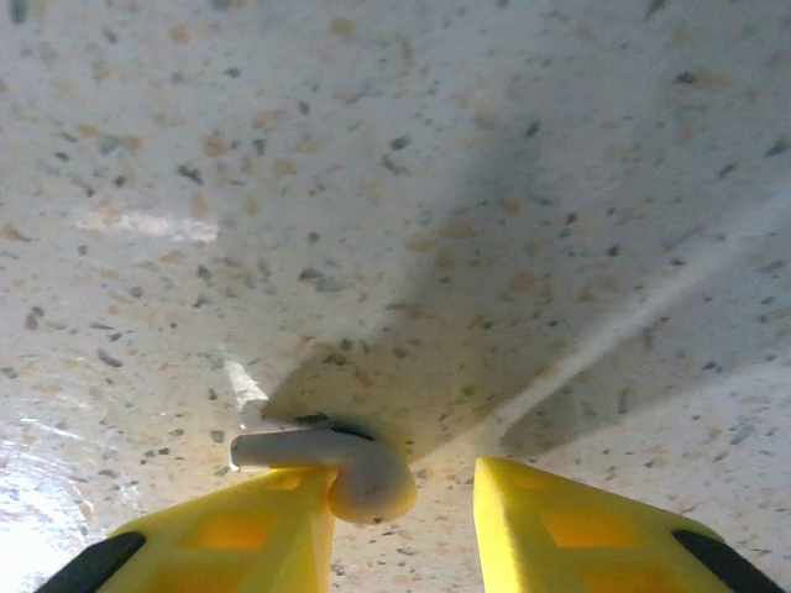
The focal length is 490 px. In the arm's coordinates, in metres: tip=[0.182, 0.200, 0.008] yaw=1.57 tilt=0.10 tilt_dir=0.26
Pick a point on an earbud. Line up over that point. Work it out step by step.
Earbud: pixel (359, 473)
Where the gripper would land: (404, 481)
Gap right in the image ≈ -0.008 m
Gap up in the image ≈ 0.008 m
Image right, in the arm's axes = (cos(yaw), sin(yaw)) = (cos(1.57), sin(1.57)) = (0.001, 1.000)
Image up, in the arm's axes = (-sin(yaw), cos(yaw)) = (-1.000, 0.001)
Move = gap right * image right + gap up * image up = -0.008 * (0.001, 1.000) + 0.008 * (-1.000, 0.001) = (-0.008, -0.008) m
New position = tip + move = (0.182, 0.200) + (-0.008, -0.008) = (0.174, 0.192) m
Distance to move = sqrt((-0.008)^2 + (-0.008)^2) = 0.011 m
Already lined up (within 0.02 m)? 0.011 < 0.02, so yes
